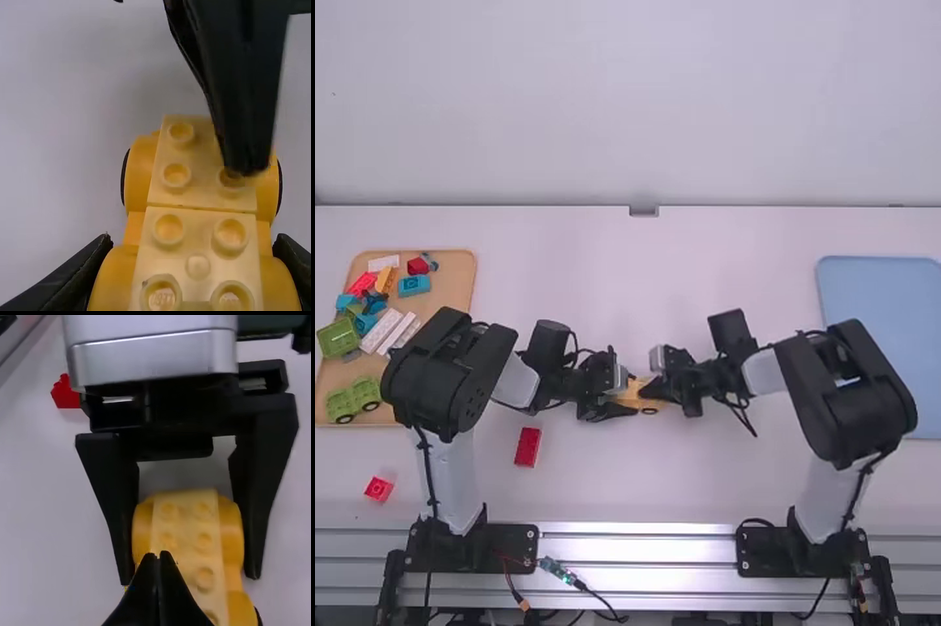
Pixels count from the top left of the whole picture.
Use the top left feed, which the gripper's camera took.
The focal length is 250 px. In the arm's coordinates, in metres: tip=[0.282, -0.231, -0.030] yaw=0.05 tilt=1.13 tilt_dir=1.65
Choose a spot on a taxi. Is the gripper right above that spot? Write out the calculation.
Taxi: pixel (195, 227)
Spot straight below the gripper: (189, 249)
Offset right in the picture: about 0.004 m
Offset up in the picture: about -0.005 m (measured in the arm's xy plane; from this camera angle, the point appears above the landing spot)
Picture right, in the arm's axes = (cos(yaw), sin(yaw)) = (cos(0.05), sin(0.05)) = (0.999, 0.050)
Picture up, in the arm's axes = (-sin(yaw), cos(yaw)) = (-0.050, 0.999)
Move = offset right * picture right + offset up * picture up = 0.004 * (0.999, 0.050) + (-0.005) * (-0.050, 0.999) = (0.004, -0.005) m
New position = tip + move = (0.282, -0.231) + (0.004, -0.005) = (0.286, -0.236) m
Distance to move = sqrt(0.004^2 + (-0.005)^2) = 0.006 m
Lined up (within 0.02 m)? 0.006 < 0.02, so yes
